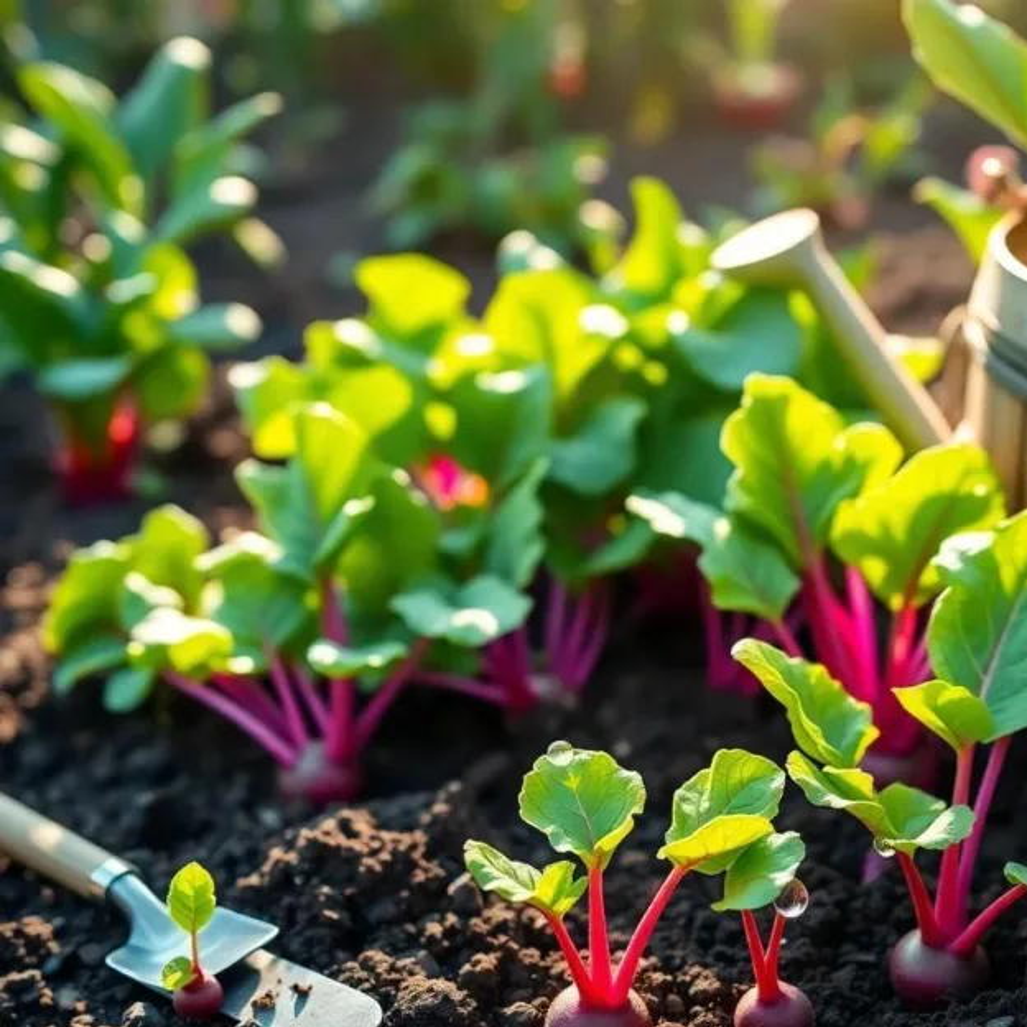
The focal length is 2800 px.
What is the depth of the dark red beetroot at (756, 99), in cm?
239.2
